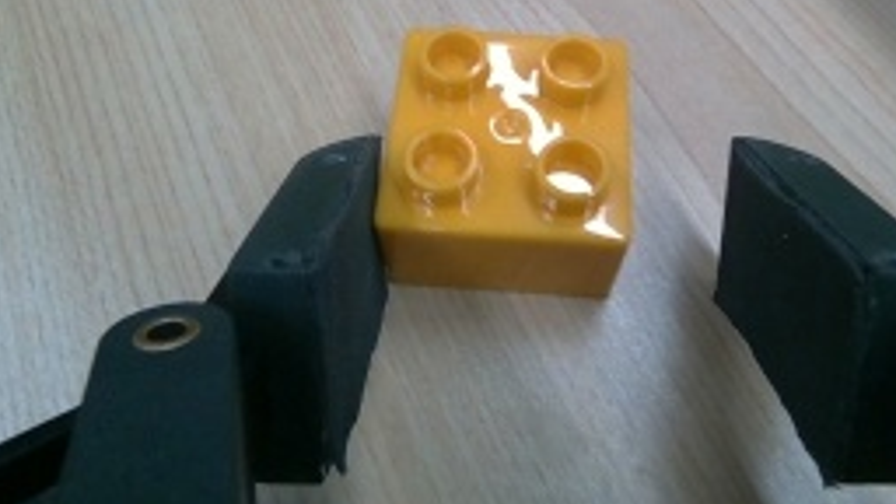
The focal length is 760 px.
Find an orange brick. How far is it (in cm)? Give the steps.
Location: (505, 176)
Edges: (387, 153), (628, 169)
Apparent size = sqrt((628 - 387)^2 + (169 - 153)^2) = 242 px
Real size ≈ 2.8 cm
Depth = focal length * real size / apparent size = 760 * 2.8 / 242 = 8.8 cm
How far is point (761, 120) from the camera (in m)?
0.124
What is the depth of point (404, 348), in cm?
10.4
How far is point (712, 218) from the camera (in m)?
0.115
